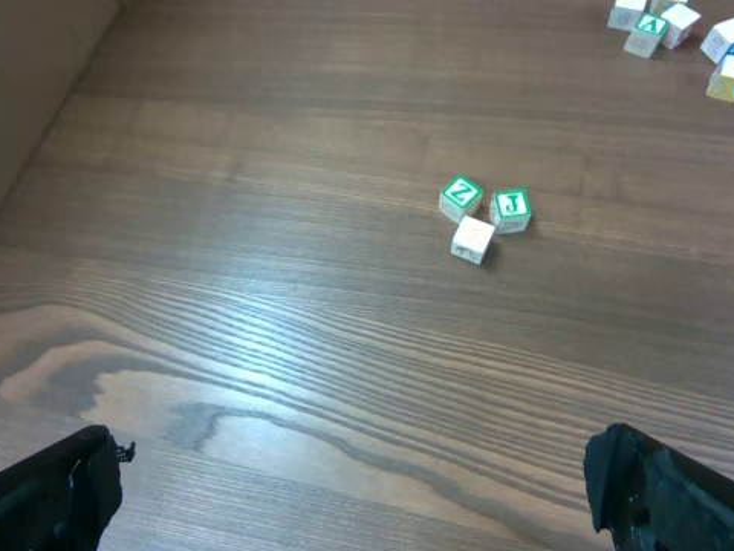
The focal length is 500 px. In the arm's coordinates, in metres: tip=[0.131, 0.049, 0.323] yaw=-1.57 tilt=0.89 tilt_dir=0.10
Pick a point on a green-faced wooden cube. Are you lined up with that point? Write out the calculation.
Green-faced wooden cube: at (509, 211)
Going straight down, the gripper lands at: (405, 492)
Offset right in the picture ≈ 0.104 m
Offset up in the picture ≈ 0.239 m
Picture right, in the arm's axes = (cos(yaw), sin(yaw)) = (cos(-1.57), sin(-1.57)) = (0.001, -1.000)
Picture up, in the arm's axes = (-sin(yaw), cos(yaw)) = (1.000, 0.001)
Move = offset right × picture right + offset up × picture up = 0.104 × (0.001, -1.000) + 0.239 × (1.000, 0.001) = (0.239, -0.104) m
Target = tip + move = (0.131, 0.049) + (0.239, -0.104) = (0.370, -0.055) m
Length of the move = √(0.239² + (-0.104)²) = 0.261 m
Lined up (within 0.02 m)? 0.261 ≥ 0.02, so no
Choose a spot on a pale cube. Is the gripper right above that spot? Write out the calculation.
Pale cube: at (473, 236)
Going straight down, the gripper lands at: (405, 492)
Offset right in the picture ≈ 0.068 m
Offset up in the picture ≈ 0.215 m
Picture right, in the arm's axes = (cos(yaw), sin(yaw)) = (cos(-1.57), sin(-1.57)) = (0.001, -1.000)
Picture up, in the arm's axes = (-sin(yaw), cos(yaw)) = (1.000, 0.001)
Move = offset right × picture right + offset up × picture up = 0.068 × (0.001, -1.000) + 0.215 × (1.000, 0.001) = (0.215, -0.068) m
Target = tip + move = (0.131, 0.049) + (0.215, -0.068) = (0.346, -0.019) m
Length of the move = √(0.215² + (-0.068)²) = 0.225 m
Lined up (within 0.02 m)? 0.225 ≥ 0.02, so no
